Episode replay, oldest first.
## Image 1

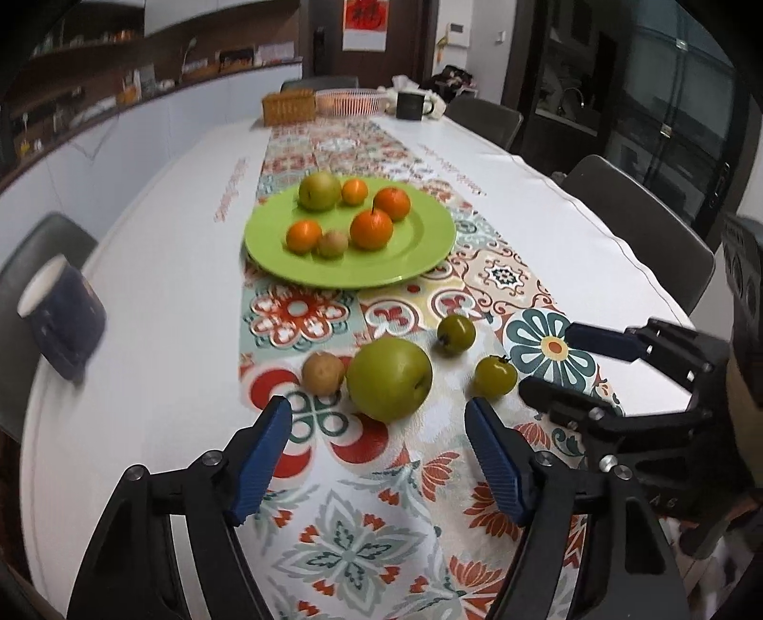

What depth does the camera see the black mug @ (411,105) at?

0.707 m

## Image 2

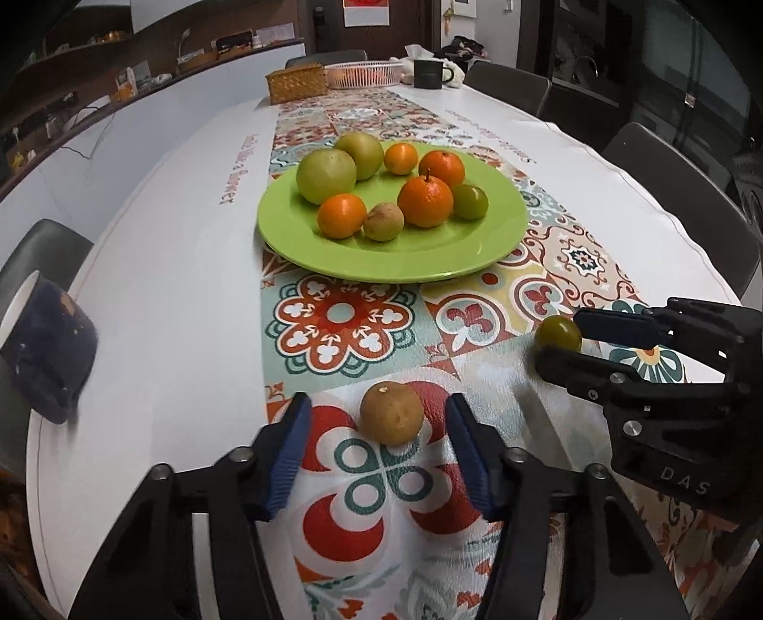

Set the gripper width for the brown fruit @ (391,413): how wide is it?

0.027 m

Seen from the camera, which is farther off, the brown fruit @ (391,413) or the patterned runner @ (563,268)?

the patterned runner

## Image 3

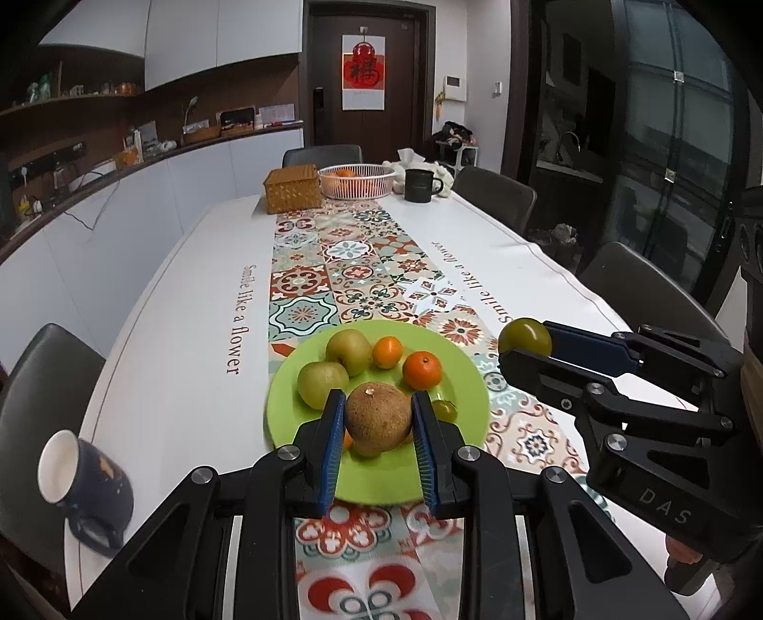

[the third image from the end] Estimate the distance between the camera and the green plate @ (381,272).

0.237 m

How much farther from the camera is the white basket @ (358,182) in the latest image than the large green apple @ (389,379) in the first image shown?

0.632 m

